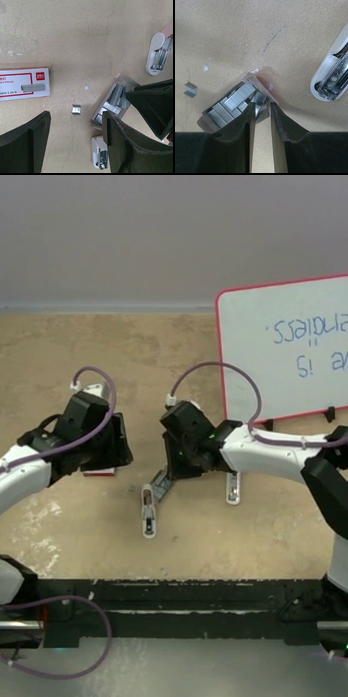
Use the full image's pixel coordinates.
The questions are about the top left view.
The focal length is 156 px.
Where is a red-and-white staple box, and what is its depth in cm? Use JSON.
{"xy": [18, 83], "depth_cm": 18.4}
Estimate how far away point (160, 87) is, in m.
0.189
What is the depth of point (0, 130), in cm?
20.5
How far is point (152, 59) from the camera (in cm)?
24.8
